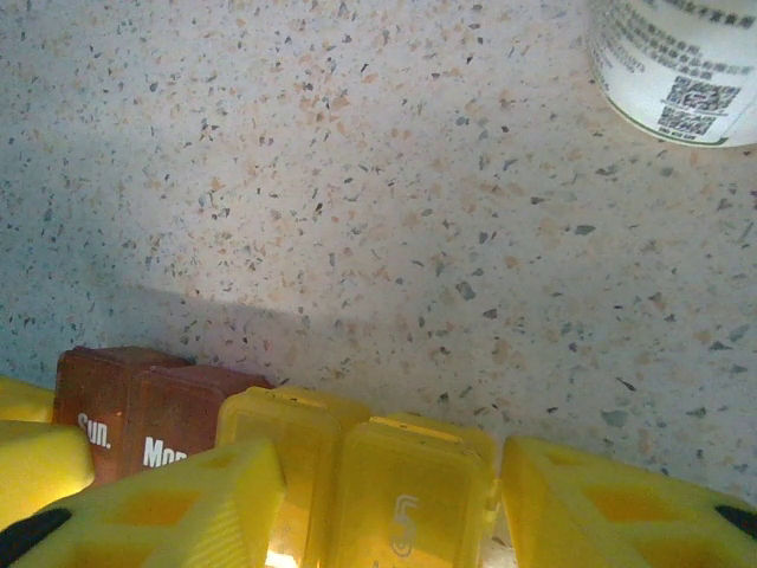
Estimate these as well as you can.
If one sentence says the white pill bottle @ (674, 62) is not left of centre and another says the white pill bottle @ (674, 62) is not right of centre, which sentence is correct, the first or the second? the first
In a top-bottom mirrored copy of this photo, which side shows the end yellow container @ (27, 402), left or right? left
